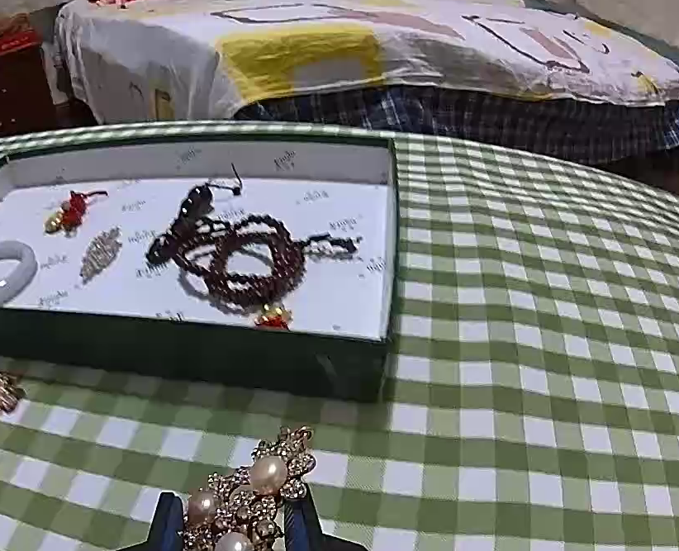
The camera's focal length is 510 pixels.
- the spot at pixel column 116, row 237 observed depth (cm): 29.2
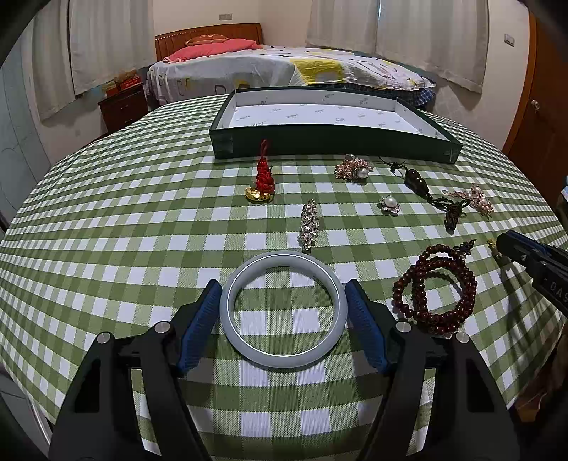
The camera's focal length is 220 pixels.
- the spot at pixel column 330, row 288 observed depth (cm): 12.0
